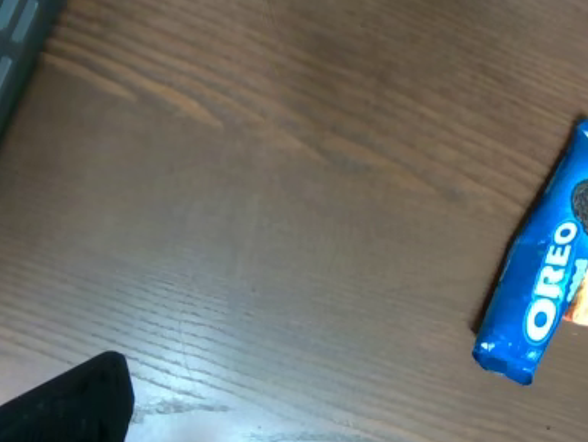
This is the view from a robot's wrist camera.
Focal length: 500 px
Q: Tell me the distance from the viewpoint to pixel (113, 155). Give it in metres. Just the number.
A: 0.353
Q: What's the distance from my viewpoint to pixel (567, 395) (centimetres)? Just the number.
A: 36.1
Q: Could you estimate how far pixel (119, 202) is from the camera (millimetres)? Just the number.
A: 353
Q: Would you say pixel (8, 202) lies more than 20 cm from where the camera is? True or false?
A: True.
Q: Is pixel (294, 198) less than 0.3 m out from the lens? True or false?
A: False.
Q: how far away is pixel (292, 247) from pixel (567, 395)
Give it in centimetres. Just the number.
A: 24.2
